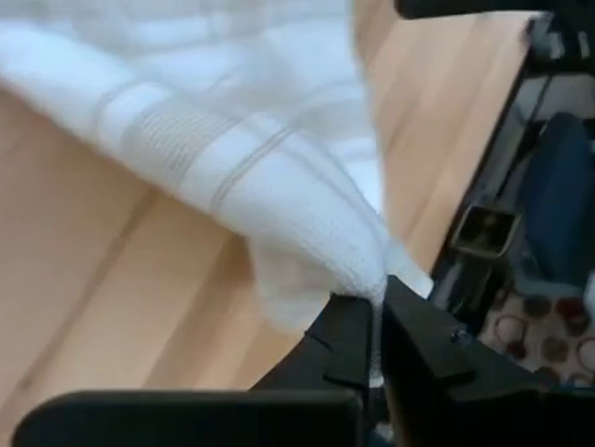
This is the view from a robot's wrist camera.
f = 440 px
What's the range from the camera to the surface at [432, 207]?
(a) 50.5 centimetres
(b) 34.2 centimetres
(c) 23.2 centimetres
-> b
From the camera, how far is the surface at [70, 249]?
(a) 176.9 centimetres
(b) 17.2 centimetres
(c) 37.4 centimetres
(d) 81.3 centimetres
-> b
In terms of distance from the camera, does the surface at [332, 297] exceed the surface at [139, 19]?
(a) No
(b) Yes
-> a
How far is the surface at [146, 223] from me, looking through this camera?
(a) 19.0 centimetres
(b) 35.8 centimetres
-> a
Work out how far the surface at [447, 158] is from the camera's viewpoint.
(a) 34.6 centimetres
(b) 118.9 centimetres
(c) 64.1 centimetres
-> a
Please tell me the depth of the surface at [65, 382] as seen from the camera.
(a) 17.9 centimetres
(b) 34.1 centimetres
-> a
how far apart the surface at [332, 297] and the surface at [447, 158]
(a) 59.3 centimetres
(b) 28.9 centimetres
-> b
